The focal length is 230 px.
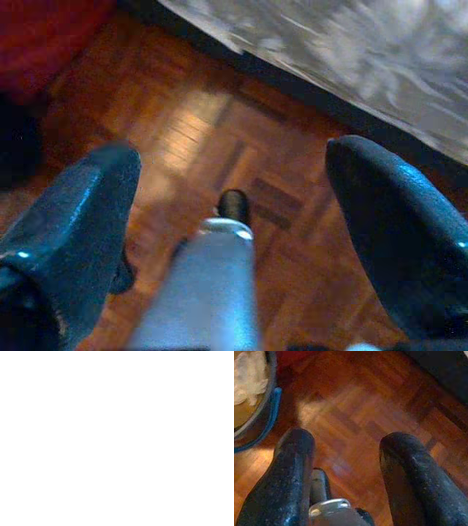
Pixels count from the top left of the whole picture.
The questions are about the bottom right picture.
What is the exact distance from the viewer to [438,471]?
71mm

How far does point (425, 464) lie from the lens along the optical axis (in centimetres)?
7.3

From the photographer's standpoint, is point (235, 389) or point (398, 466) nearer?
point (398, 466)

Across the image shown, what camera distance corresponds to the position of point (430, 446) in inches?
26.15

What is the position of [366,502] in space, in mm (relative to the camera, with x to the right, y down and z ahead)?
(39, 170, 622)

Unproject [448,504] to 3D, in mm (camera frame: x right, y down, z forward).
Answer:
(25, 17, 61)

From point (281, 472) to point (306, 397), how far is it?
1.848ft

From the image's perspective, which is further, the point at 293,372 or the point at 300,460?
the point at 293,372

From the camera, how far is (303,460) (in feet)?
0.23

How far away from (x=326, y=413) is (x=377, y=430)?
148mm

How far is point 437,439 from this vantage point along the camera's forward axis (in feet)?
2.19

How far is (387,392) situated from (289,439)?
594 millimetres

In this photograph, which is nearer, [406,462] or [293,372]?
[406,462]

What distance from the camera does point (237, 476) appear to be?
0.57m

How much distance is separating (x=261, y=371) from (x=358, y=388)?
346mm

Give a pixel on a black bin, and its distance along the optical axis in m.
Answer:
(269, 362), 0.296 m

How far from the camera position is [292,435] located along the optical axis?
8.6 cm

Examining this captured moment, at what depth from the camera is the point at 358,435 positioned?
63.2 cm
